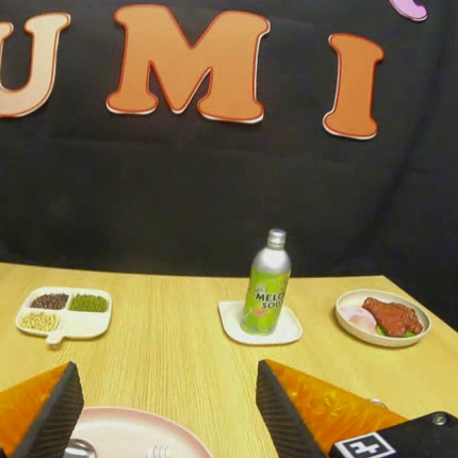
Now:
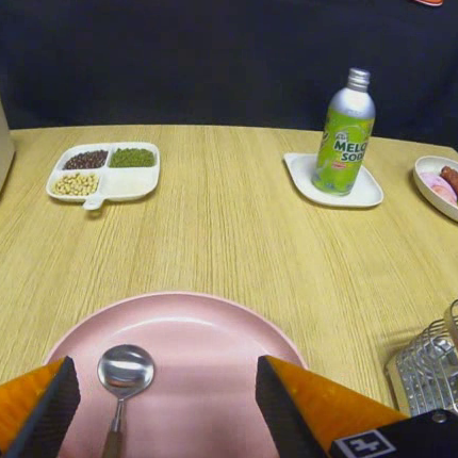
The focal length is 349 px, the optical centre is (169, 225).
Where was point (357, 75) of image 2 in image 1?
[274, 236]
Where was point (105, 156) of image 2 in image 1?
[66, 299]
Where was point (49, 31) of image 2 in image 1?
[27, 172]
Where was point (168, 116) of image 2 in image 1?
[123, 265]
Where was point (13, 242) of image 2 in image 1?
out of view
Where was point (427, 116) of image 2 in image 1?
[358, 248]
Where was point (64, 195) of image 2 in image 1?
[30, 329]
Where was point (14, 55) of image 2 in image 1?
out of view
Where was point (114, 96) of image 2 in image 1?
[77, 238]
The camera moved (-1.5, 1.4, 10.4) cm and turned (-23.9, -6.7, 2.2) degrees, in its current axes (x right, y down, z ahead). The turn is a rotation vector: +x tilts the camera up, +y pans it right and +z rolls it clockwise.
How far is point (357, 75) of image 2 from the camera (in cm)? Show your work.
In image 1: (274, 236)
Lens distortion: too large to triangulate
Depth ≈ 33.1 cm
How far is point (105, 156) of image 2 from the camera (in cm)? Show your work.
In image 1: (66, 299)
Lens distortion: too large to triangulate
Depth ≈ 51.3 cm
